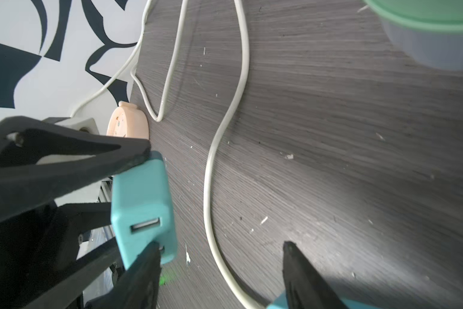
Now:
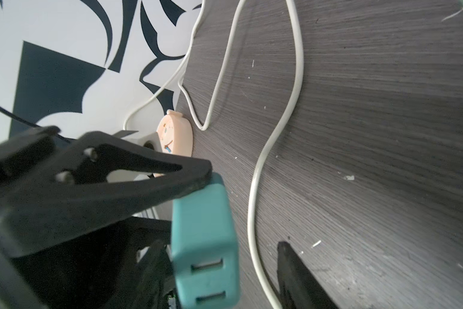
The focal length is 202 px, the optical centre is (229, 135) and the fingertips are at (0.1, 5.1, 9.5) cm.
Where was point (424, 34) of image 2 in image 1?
[345, 23]
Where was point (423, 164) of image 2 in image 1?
[345, 139]
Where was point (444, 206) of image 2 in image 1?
[360, 173]
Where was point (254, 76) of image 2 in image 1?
[206, 64]
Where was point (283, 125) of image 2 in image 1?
[232, 111]
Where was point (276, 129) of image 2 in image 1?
[226, 115]
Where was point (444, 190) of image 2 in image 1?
[360, 160]
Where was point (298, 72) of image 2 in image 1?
[244, 59]
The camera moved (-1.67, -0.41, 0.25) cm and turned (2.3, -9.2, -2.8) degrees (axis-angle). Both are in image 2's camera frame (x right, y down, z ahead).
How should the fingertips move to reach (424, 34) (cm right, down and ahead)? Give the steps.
In image 1: (345, 23)
Lens distortion: small
With the camera's turn undone = (345, 23) rotated by (-2.3, 9.2, 2.8) degrees = (396, 28)
Disparity in x = 396 − 424 = -28 px
Pixels from centre = 396 − 229 = 167 px
Depth = (focal length × move right − pixels from centre × move ahead) ÷ disparity = (202 × (-1.67) − 167 × 0.25) ÷ (-28) = (-337.34 − 41.75) ÷ (-28) = -379.09 ÷ (-28) = 13.5 cm
Right of the camera ≈ 13.1 cm
Down from the camera ≈ -6.4 cm
Offset = (right, down, depth) − fingertips = (13.1, -6.4, 13.5) − (0.1, 5.1, 9.5) = (13.0, -11.5, 4.0) cm
Would closing now pinch that exact spot? no
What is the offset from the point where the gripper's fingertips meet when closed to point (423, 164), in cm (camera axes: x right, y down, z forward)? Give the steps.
In image 1: (345, 139)
Lens distortion: small
With the camera's turn undone = (345, 139) rotated by (-2.3, 9.2, 2.8) degrees = (393, 155)
Disparity in x = 393 − 423 = -30 px
Pixels from centre = 393 − 229 = 164 px
Depth = (focal length × move right − pixels from centre × move ahead) ÷ disparity = (202 × (-1.67) − 164 × 0.25) ÷ (-30) = (-337.34 − 41) ÷ (-30) = -378.34 ÷ (-30) = 12.6 cm
Right of the camera = (x − centre x) × depth ÷ focal length = (423 − 229) × 12.6 ÷ 202 = 12.1 cm
Down from the camera = (y − centre y) × depth ÷ focal length = (164 − 135) × 12.6 ÷ 202 = 1.8 cm
Offset = (right, down, depth) − fingertips = (12.1, 1.8, 12.6) − (0.1, 5.1, 9.5) = (12.0, -3.3, 3.1) cm
Would closing now pinch that exact spot? no
